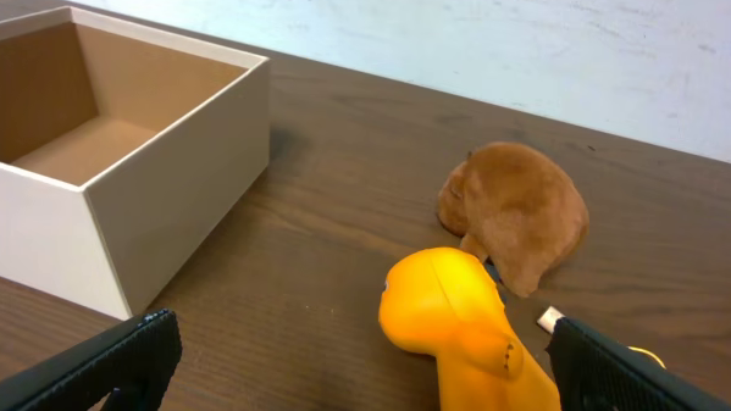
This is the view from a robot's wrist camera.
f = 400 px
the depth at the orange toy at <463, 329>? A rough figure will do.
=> Looks like 19 cm.
